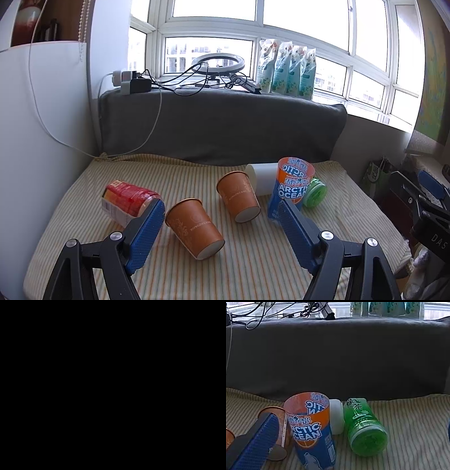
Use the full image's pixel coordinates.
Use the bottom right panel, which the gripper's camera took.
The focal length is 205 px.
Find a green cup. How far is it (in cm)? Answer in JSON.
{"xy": [364, 427], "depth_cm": 31.7}
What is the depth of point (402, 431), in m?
0.387
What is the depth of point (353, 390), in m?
0.547
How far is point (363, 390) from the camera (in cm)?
54.8
